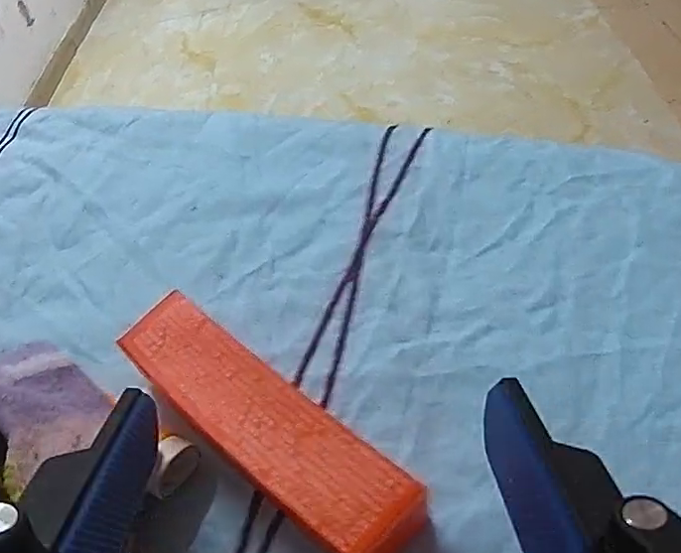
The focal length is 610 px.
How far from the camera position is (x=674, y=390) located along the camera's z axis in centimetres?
15.0

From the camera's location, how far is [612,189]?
196 mm

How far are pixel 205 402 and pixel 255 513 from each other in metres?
0.03

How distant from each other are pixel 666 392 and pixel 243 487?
11.8 cm

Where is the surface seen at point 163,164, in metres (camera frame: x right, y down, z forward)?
(-0.073, -0.046, 0.241)

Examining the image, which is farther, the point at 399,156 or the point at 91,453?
the point at 399,156

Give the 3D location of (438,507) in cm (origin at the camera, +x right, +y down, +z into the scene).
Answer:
(2.5, 5.8, 14.4)

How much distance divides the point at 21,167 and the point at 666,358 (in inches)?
10.92

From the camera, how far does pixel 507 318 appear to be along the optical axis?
17.4 centimetres

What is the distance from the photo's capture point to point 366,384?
169 millimetres

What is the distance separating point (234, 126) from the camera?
24.8 centimetres

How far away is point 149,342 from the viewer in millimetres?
159

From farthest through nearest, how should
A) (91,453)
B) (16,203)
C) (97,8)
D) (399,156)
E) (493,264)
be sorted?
(97,8) → (16,203) → (399,156) → (493,264) → (91,453)

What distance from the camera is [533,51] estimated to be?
1537 millimetres

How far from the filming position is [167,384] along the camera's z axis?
0.494 ft

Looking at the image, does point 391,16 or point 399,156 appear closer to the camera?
point 399,156

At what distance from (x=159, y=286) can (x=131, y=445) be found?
106mm
